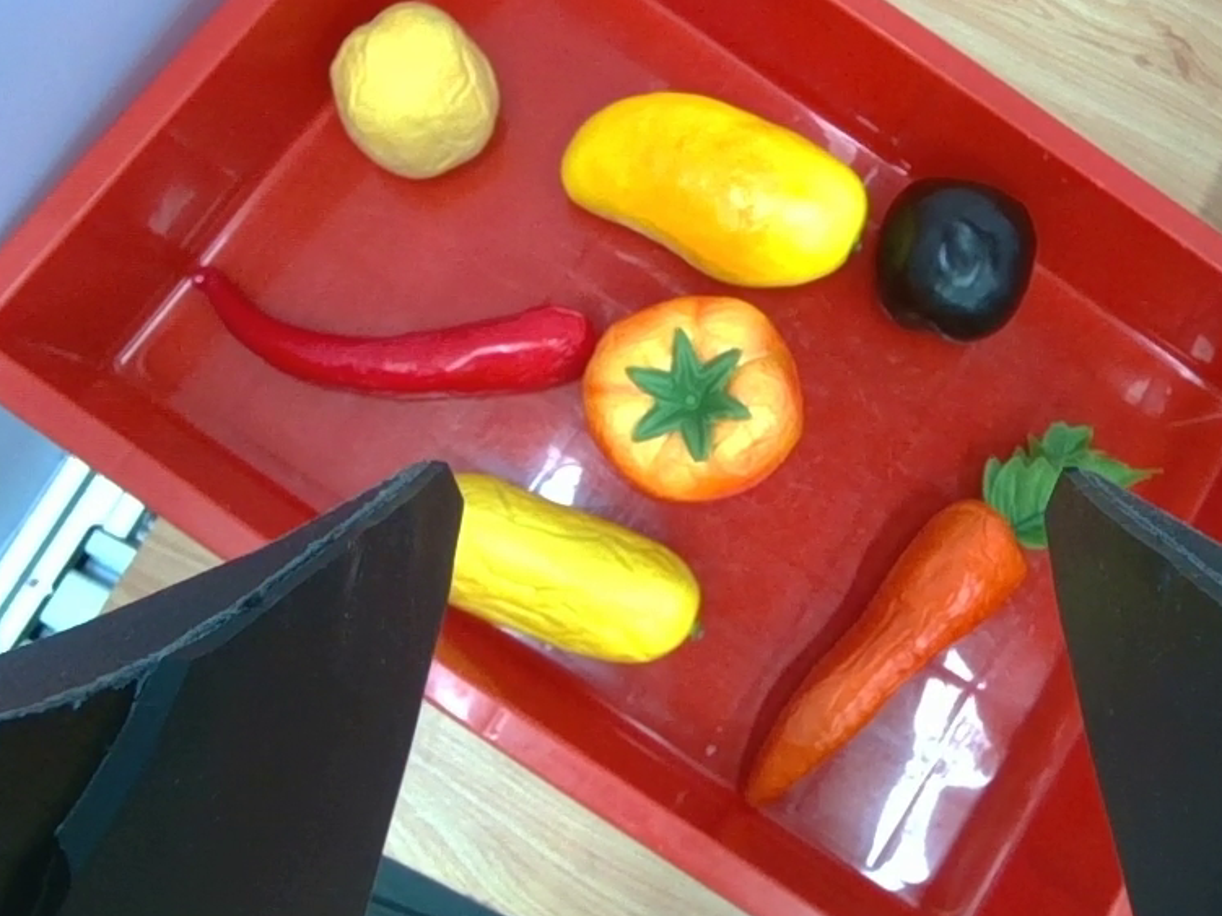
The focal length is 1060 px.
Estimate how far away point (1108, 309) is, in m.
0.466
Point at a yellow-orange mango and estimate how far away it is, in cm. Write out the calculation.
Location: (713, 187)
Edges: (591, 117), (849, 256)
Size in the image = sqrt((849 - 591)**2 + (256 - 117)**2) = 293 px
Physical size ~ 11.3 cm
Depth = focal length * physical size / size in the image = 1060 * 11.3 / 293 = 40.9 cm
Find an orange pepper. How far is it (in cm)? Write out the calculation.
Location: (693, 399)
Edges: (588, 425), (796, 373)
Size in the image = sqrt((796 - 588)**2 + (425 - 373)**2) = 214 px
Physical size ~ 7.6 cm
Depth = focal length * physical size / size in the image = 1060 * 7.6 / 214 = 37.6 cm
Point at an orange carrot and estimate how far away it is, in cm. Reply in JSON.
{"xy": [913, 614], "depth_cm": 40.0}
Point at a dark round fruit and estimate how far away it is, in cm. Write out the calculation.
Location: (954, 256)
Edges: (881, 238), (1028, 279)
Size in the image = sqrt((1028 - 881)**2 + (279 - 238)**2) = 153 px
Physical size ~ 6.0 cm
Depth = focal length * physical size / size in the image = 1060 * 6.0 / 153 = 41.6 cm
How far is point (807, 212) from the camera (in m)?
0.398
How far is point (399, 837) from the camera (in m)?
0.396
